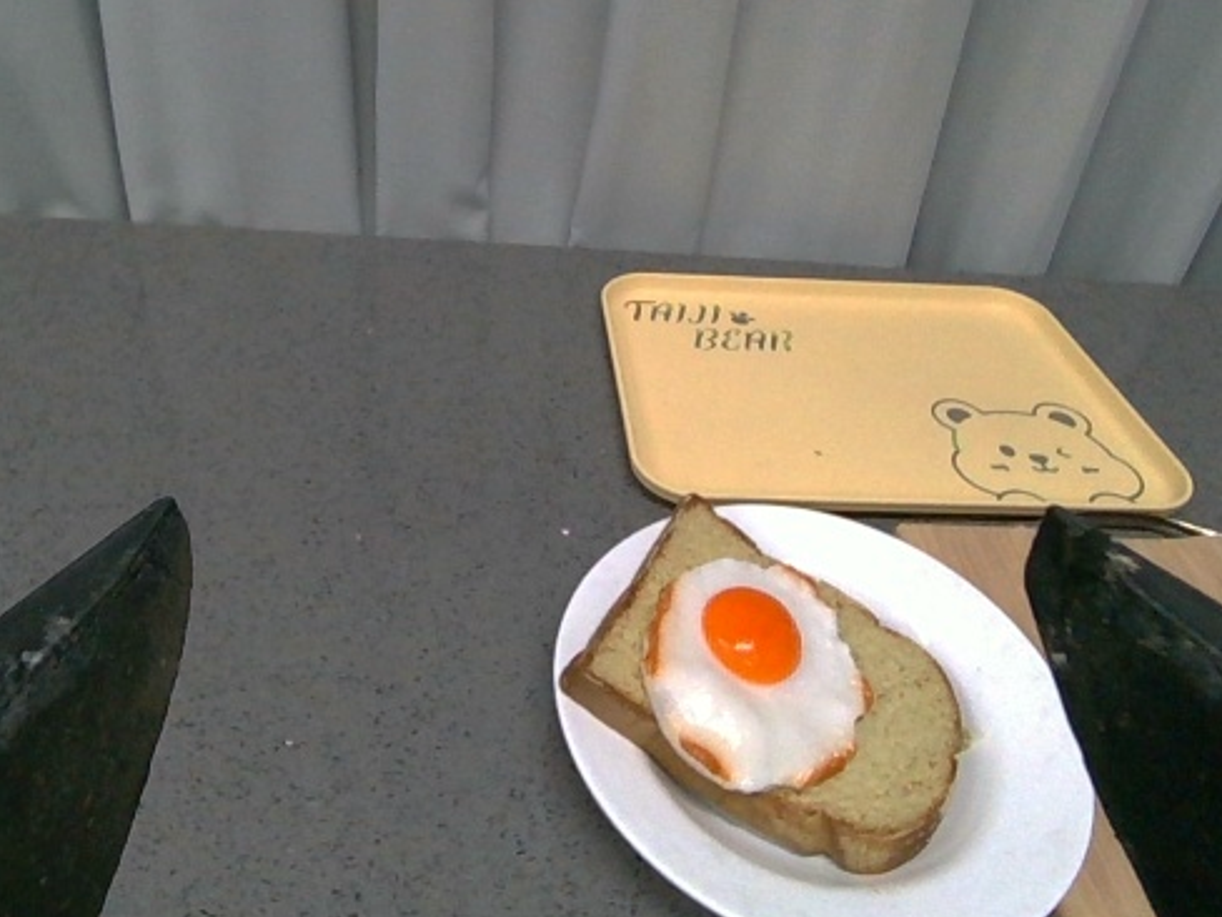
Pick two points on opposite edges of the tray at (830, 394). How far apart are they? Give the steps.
True span ~ 31.3 cm
Edges: (618, 386), (1131, 406)
Span in the image = sqrt((1131 - 618)**2 + (406 - 386)**2) = 513 px
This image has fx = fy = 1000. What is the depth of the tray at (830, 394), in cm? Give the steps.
Distance from the camera = focal length * true span / span in the image = 1000 * 31.3 / 513 = 61.0 cm
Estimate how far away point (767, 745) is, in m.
0.34
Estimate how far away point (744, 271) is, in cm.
73.2
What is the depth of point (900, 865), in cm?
35.3
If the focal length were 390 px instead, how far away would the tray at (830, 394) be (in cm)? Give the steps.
Distance from the camera = focal length * true span / span in the image = 390 * 31.3 / 513 = 23.8 cm
